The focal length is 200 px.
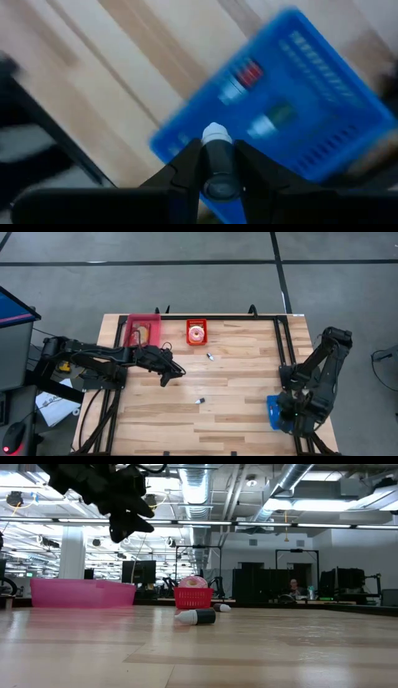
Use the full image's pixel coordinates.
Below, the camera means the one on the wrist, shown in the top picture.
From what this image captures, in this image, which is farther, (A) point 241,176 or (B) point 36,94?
(B) point 36,94

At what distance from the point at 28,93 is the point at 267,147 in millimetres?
288

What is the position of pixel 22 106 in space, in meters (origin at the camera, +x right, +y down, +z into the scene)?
(-0.217, -0.009, 0.245)

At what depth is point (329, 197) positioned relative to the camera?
0.125ft

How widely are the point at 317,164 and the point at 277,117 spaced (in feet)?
0.19

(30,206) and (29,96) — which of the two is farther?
(29,96)

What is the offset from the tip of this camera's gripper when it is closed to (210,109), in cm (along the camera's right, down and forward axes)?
(0.2, -2.2, 10.5)

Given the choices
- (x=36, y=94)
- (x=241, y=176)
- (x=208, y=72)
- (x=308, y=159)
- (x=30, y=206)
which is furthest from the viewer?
(x=36, y=94)

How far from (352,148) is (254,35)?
128 mm

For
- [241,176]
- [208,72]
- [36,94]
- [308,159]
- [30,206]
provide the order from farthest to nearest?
[36,94]
[208,72]
[308,159]
[241,176]
[30,206]

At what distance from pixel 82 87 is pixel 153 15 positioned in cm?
11.6

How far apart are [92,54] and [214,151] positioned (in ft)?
0.65

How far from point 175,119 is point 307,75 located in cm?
12.8

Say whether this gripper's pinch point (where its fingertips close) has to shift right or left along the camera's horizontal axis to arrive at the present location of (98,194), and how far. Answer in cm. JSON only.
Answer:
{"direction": "left", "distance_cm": 2.8}

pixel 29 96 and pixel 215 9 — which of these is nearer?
pixel 215 9

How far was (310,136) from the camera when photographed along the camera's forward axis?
0.653 ft

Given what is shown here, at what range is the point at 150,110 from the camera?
0.744 ft

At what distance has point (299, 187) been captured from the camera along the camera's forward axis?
0.194ft

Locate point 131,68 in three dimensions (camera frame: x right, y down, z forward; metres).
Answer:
(-0.074, -0.050, 0.220)

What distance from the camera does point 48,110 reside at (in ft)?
0.80

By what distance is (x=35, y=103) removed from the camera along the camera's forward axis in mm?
245

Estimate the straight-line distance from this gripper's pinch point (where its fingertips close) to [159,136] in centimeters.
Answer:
7.0

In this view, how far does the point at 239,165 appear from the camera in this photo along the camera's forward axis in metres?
0.09

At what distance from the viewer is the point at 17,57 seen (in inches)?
9.28

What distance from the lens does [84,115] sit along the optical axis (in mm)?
240

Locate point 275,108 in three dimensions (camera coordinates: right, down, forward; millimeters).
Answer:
(78, -6, 204)

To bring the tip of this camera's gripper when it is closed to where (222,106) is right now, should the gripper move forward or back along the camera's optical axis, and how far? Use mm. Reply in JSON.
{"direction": "forward", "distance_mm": 103}
